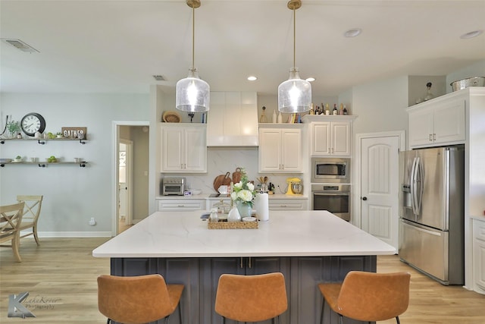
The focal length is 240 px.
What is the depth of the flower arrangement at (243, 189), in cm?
221.9
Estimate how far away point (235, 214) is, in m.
2.154
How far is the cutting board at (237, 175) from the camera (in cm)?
463.3
